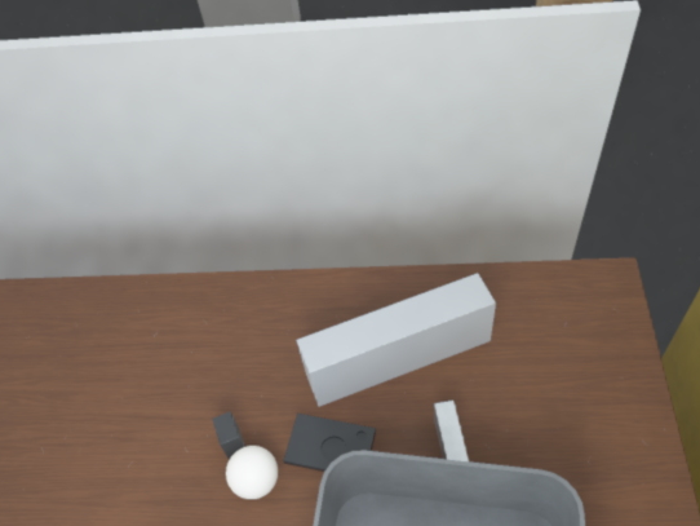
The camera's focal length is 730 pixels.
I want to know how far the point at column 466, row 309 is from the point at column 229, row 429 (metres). 0.302
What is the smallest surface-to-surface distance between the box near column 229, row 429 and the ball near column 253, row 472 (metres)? 0.007
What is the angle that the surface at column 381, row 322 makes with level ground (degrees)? 0
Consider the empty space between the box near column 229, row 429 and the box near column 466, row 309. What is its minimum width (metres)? 0.097
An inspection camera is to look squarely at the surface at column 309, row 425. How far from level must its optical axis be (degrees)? 90
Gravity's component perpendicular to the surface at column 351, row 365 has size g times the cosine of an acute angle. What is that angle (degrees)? 90
